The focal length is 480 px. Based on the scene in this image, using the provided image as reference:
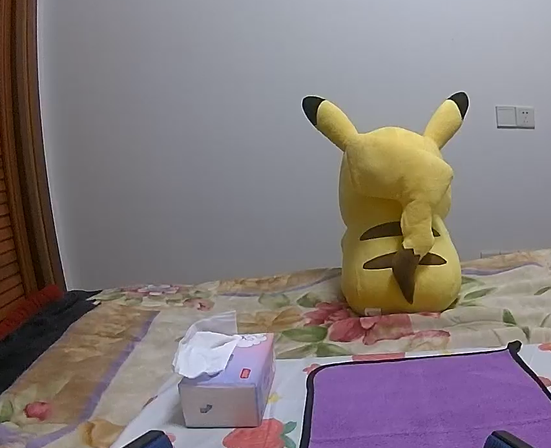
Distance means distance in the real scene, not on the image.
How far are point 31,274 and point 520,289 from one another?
107.1 cm

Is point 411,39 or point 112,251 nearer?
point 411,39

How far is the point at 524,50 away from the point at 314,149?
0.986m

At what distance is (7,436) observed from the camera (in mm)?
488

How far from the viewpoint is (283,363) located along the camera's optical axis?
2.209 feet

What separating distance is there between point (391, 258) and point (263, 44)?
4.231 feet

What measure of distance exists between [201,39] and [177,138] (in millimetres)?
418

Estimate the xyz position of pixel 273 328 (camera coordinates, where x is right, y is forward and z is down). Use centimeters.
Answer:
(-0.5, 89.8, 19.6)

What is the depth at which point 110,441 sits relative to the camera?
525 mm

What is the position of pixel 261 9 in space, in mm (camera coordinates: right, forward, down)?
(-75, 1821, -879)

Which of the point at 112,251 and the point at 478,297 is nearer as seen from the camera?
the point at 478,297

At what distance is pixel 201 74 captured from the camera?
6.155 feet

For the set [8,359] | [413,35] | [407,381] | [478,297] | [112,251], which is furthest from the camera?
[112,251]

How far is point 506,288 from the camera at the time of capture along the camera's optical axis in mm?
945

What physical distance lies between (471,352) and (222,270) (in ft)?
4.650

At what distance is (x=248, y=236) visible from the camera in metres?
1.951

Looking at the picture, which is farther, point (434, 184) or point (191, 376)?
point (434, 184)

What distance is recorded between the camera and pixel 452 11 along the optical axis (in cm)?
175.0

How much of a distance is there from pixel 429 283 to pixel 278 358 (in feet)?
1.025

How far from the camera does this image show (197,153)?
6.311 ft

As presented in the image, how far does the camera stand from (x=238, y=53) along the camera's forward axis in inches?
72.96

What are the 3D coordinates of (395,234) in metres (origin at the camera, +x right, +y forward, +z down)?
(0.220, 0.873, 0.017)

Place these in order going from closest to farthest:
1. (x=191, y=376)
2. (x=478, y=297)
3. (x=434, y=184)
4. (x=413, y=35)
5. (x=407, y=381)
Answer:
(x=191, y=376) < (x=407, y=381) < (x=434, y=184) < (x=478, y=297) < (x=413, y=35)
